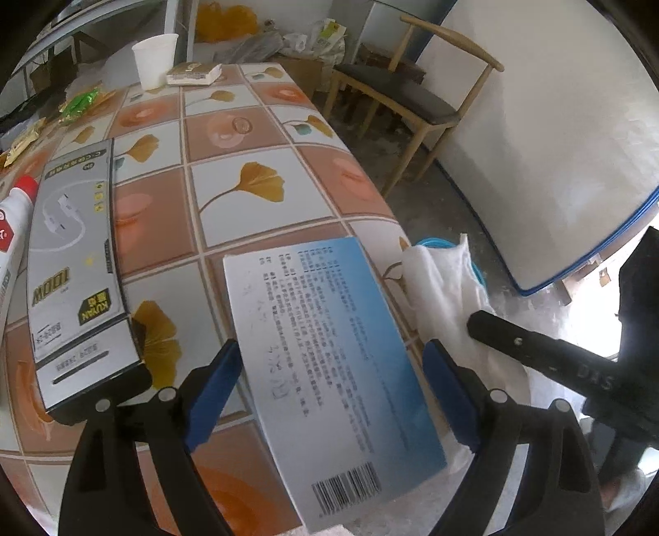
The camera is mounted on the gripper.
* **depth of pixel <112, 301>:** 8.5 centimeters
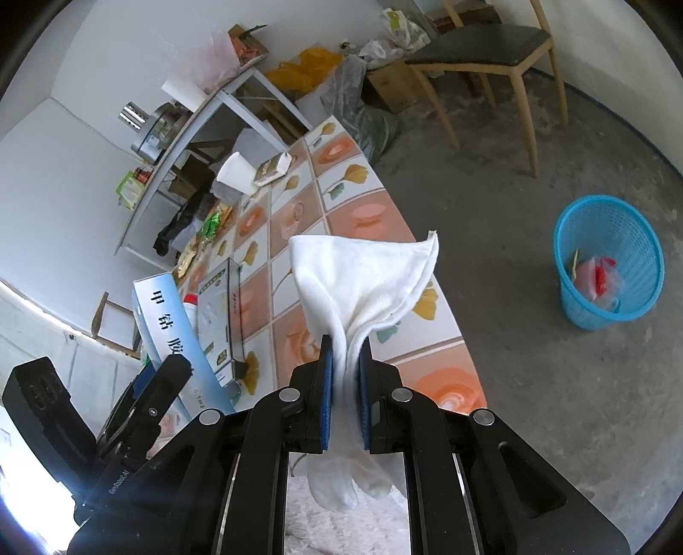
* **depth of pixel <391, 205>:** 27.2 centimeters
